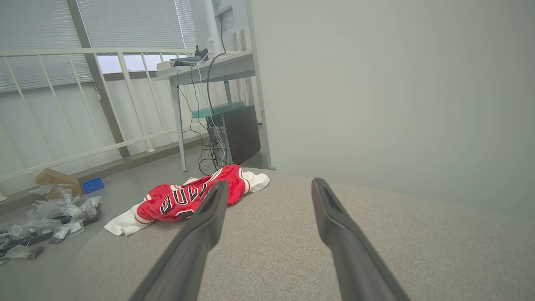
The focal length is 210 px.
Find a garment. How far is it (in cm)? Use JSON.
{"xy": [169, 204], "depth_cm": 37.9}
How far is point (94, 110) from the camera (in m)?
1.81
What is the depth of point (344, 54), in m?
0.62
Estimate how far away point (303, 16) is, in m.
0.66
